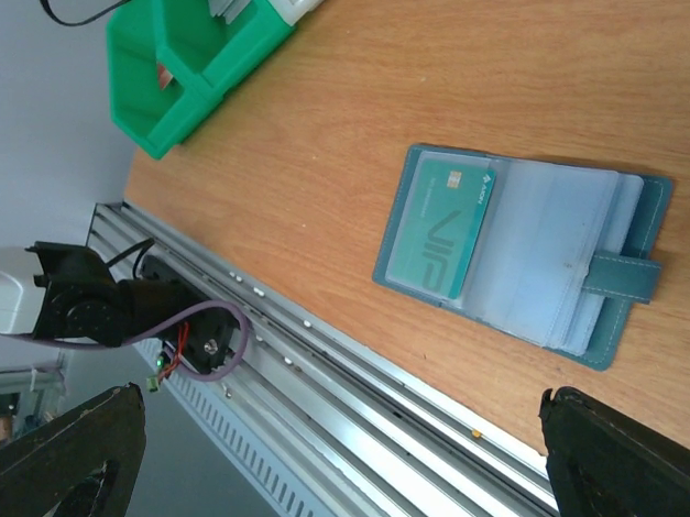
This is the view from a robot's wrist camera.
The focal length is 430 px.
From this vantage point, how far off is pixel (559, 484) (meters)? Format: JSON -> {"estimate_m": 0.09}
what depth is pixel (120, 175) at
Give it in meters. Format: JSON -> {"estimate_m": 0.69}
From where this photo was taken, how far away is the slate-blue folding card holder seen at (551, 260) (meters)? Format: JSON -> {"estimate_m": 0.23}
From pixel (120, 175), how far is the slate-blue folding card holder seen at (551, 260) (meters)? Format: JSON -> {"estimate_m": 0.67}
Quick check: how far is pixel (379, 48) from pixel (589, 22) (meters)? Format: JSON -> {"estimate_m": 0.15}
Which one is more distant from the lens: pixel (35, 17) or pixel (589, 22)? Format: JSON -> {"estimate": "pixel (35, 17)"}
I need to know which of pixel (379, 48) and pixel (160, 303) is farther from the camera. Format: JSON -> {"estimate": "pixel (160, 303)"}
